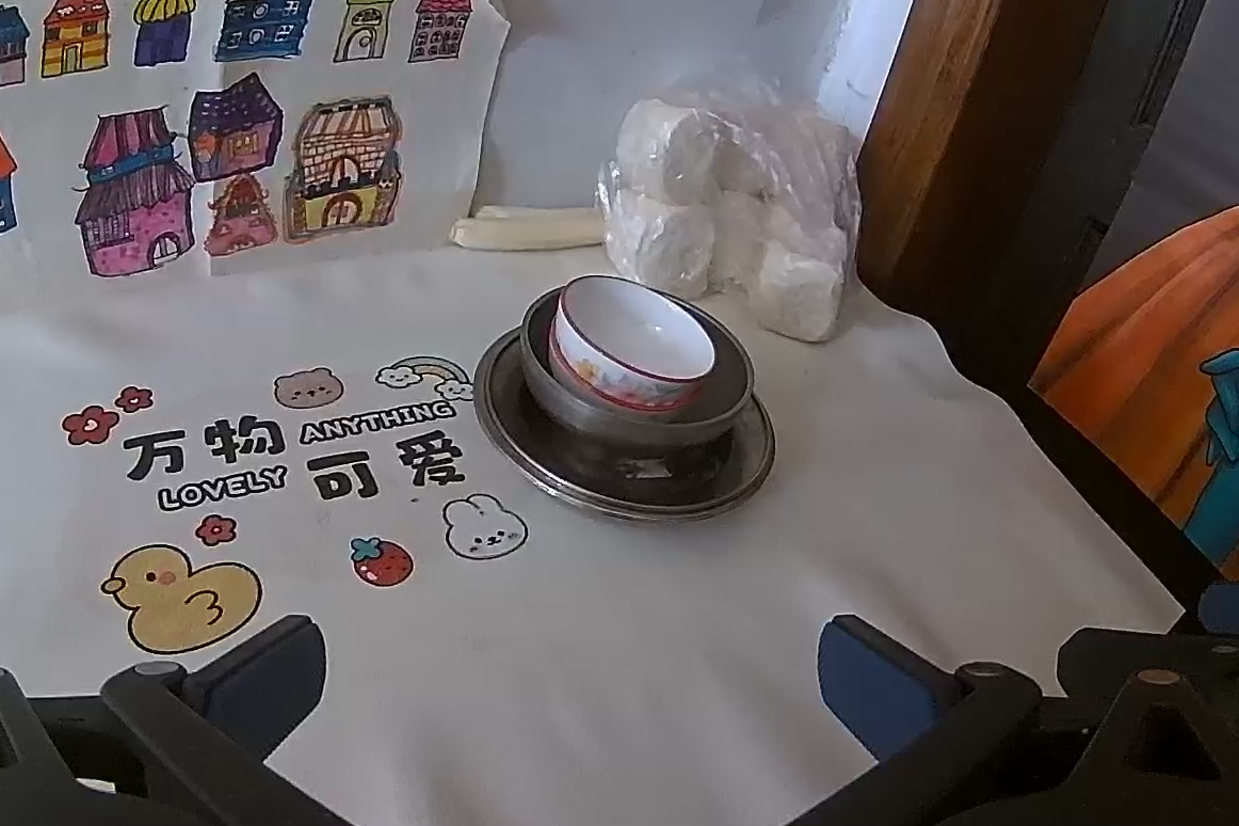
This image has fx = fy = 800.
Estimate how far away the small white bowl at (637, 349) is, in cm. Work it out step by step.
Actual size ~ 8.0 cm
Opposite edges: (558, 309), (703, 382)
Apparent size = sqrt((703 - 558)**2 + (382 - 309)**2) = 162 px
Depth = focal length * actual size / apparent size = 800 * 8.0 / 162 = 39.5 cm
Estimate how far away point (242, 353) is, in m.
0.439
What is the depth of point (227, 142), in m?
0.438
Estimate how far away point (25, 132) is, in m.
0.358
